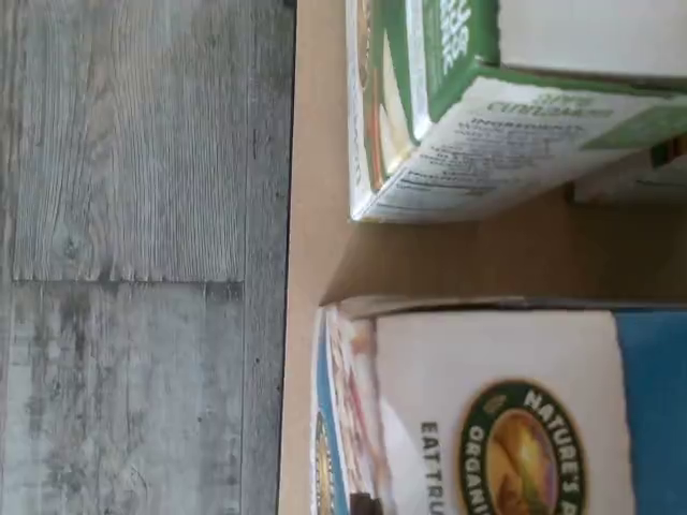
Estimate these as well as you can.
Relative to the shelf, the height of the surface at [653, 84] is 197 millimetres.
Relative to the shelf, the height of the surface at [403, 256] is 0 millimetres.
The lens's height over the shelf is 313 millimetres.
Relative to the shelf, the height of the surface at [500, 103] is 188 millimetres.
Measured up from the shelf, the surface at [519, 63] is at 202 millimetres.
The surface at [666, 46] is 200 millimetres above the shelf.
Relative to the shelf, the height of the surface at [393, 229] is 0 millimetres.
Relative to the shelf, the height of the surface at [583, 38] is 201 millimetres.
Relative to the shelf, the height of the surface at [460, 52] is 195 millimetres.
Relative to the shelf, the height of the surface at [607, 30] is 201 millimetres.
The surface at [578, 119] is 180 millimetres above the shelf.
